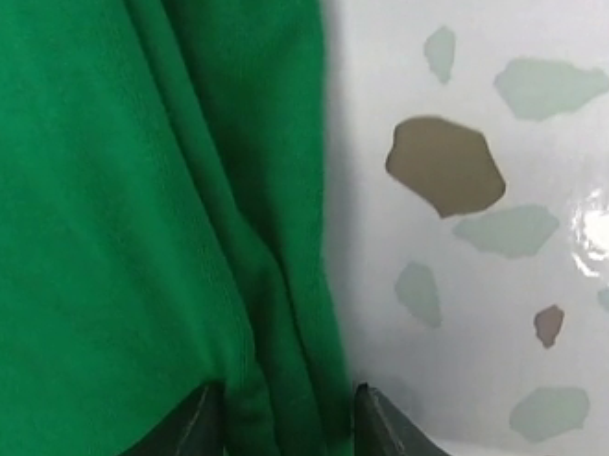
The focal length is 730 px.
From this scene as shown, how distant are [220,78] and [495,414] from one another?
0.083 meters

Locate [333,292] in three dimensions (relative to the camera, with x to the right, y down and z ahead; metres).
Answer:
(0.006, 0.013, 0.141)

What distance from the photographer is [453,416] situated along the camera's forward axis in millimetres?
145

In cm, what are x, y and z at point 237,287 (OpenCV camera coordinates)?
(-1.2, 1.1, 13.3)

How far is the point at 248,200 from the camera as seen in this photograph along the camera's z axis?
0.434 feet

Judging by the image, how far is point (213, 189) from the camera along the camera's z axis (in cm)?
12.9

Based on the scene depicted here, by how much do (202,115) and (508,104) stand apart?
0.168ft

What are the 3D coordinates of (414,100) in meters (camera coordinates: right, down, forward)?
(0.018, -0.021, 0.126)

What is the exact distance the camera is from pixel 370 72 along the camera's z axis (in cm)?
12.6

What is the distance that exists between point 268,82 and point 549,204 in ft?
0.171

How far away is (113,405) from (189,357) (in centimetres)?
2.3

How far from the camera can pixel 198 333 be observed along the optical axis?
137mm

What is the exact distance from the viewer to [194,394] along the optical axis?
136mm

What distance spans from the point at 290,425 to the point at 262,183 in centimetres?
4.8

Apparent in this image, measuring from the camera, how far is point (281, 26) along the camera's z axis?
123 millimetres

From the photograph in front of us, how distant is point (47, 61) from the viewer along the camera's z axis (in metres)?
0.126

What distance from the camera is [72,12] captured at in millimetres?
122

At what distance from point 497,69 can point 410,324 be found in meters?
0.049
